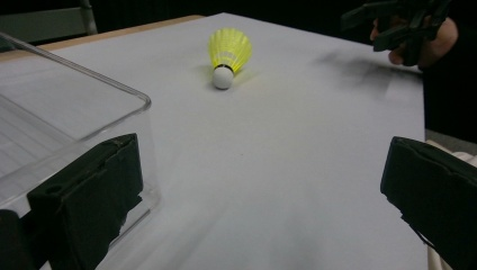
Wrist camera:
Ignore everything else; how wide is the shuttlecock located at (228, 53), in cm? 5.6
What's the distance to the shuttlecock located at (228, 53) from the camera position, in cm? 32.1
